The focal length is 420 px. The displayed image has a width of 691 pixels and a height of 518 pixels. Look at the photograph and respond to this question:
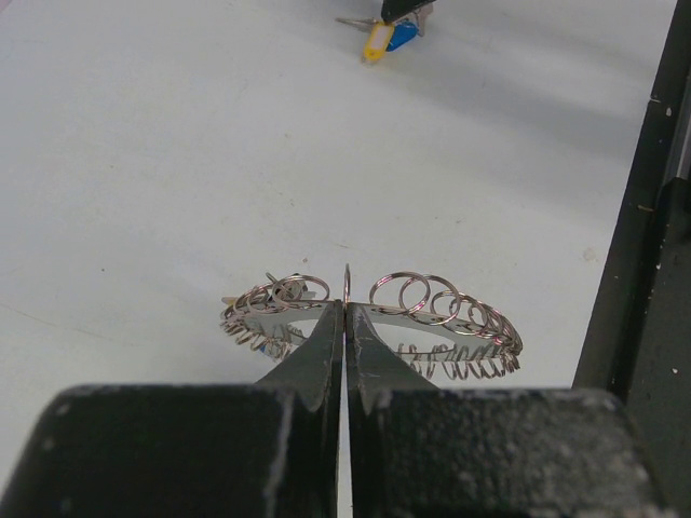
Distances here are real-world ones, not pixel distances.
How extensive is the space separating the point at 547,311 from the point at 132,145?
16.79 inches

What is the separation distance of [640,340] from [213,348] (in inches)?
14.19

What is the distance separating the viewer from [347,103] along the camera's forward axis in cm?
43.7

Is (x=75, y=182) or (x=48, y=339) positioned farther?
(x=75, y=182)

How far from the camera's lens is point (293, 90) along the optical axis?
17.44 inches

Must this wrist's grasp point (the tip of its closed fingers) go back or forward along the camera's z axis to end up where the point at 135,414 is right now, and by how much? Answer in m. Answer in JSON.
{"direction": "back", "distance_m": 0.116}

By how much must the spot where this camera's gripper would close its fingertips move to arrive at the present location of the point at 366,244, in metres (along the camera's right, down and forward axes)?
(0.018, -0.034, 0.235)

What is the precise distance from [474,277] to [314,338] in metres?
0.290

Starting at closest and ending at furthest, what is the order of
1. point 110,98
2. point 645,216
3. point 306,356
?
point 306,356
point 645,216
point 110,98

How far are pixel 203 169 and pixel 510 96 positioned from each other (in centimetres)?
32.3

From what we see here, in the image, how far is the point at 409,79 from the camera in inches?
17.58

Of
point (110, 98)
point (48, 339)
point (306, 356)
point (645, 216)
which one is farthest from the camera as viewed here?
point (110, 98)

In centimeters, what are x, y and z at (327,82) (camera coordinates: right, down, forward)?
(-2.3, -19.1, 44.6)

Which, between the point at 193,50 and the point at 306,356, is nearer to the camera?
the point at 306,356

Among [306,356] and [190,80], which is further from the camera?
[190,80]

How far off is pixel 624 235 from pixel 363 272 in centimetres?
24.8

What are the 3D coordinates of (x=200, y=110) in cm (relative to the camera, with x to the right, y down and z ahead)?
(-15.5, -15.8, 43.6)

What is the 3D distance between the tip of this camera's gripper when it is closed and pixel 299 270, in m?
0.232

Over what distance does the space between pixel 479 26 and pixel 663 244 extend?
11.78 inches

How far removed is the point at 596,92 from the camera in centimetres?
43.9

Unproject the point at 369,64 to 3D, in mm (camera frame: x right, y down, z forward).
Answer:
(22, -214, 454)

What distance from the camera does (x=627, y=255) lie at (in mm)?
384

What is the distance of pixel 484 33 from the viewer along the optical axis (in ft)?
1.531

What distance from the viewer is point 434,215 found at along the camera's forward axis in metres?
0.394

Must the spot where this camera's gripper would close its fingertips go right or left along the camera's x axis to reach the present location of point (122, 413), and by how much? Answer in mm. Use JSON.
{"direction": "left", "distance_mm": 16}

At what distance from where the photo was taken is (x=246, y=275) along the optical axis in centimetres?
37.6

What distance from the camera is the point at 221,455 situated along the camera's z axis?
0.103 feet
